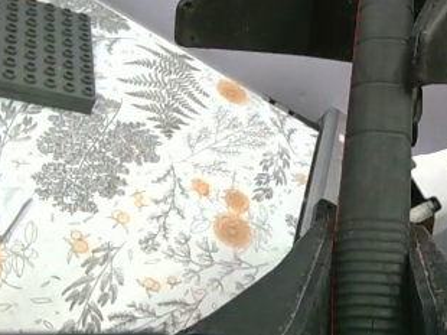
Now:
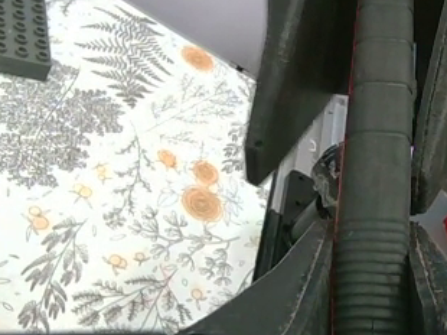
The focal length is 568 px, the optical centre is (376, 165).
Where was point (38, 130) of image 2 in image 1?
[81, 160]
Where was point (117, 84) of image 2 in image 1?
[156, 116]
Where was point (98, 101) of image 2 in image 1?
[138, 133]
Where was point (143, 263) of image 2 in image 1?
[175, 286]
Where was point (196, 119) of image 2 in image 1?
[229, 149]
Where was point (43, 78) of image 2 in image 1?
[88, 111]
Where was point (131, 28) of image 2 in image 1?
[171, 64]
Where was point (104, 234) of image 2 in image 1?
[139, 258]
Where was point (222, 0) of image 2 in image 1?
hidden
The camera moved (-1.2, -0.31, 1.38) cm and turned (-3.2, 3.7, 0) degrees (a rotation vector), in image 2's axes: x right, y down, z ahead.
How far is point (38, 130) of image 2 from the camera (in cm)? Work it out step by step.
In image 1: (81, 160)
Lens distortion: too large to triangulate
Estimated depth ≈ 46.7 cm
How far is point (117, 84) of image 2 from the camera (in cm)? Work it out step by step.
In image 1: (156, 116)
Lens distortion: small
Corrected for the turn = (156, 116) rotated by (3.2, -3.7, 0) degrees = (111, 82)
Parallax in x = 111 - 117 = -6 px, too small to triangulate
Estimated depth ≈ 55.8 cm
